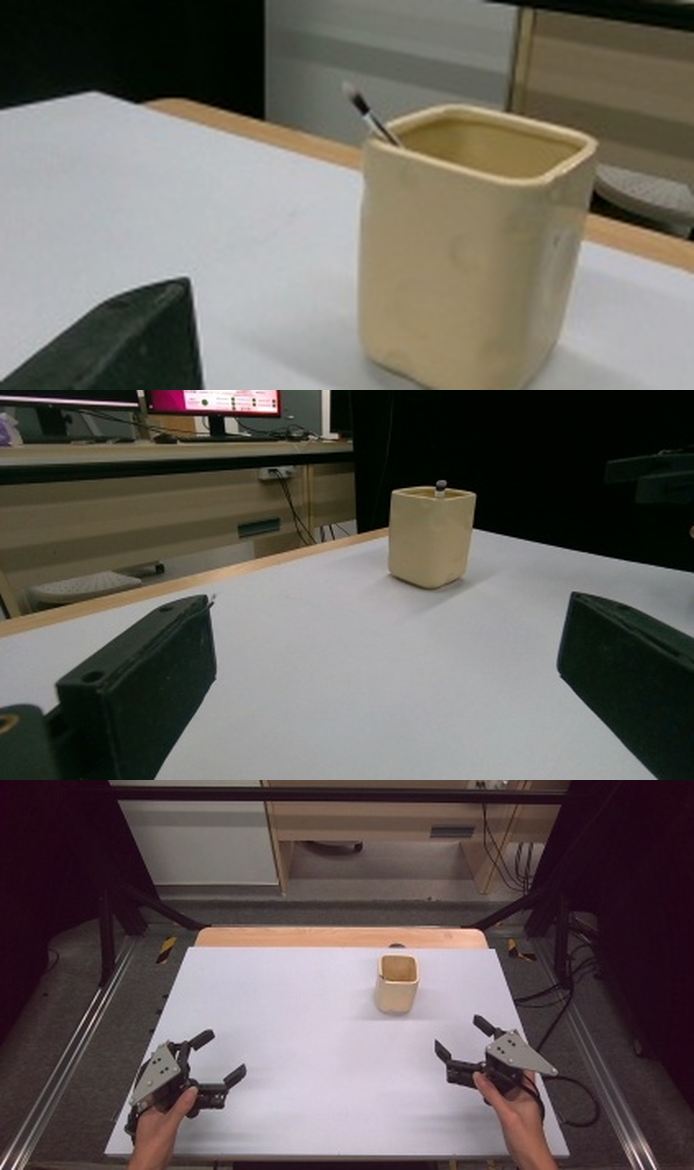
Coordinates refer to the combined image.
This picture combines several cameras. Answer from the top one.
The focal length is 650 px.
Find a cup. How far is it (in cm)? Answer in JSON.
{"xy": [471, 248], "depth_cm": 24.0}
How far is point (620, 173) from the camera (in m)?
2.004
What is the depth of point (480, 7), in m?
1.485
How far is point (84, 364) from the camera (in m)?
0.067
